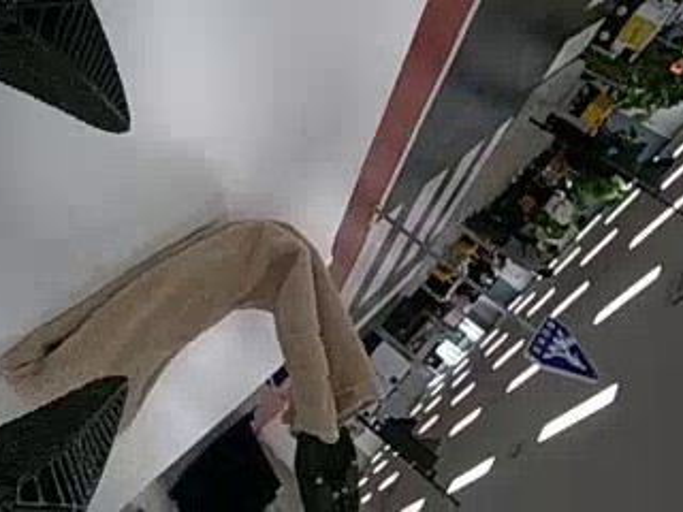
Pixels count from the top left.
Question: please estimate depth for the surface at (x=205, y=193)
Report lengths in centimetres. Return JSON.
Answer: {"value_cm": 35.3}

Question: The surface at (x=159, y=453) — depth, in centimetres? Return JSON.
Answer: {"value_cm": 68.8}

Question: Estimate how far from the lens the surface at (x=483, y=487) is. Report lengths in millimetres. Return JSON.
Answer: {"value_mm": 5843}

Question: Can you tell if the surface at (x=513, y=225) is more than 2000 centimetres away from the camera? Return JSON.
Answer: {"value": false}

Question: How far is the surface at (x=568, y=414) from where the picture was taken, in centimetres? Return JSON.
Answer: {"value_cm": 533.9}

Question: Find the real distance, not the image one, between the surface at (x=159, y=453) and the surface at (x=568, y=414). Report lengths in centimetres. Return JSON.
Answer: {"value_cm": 564.8}

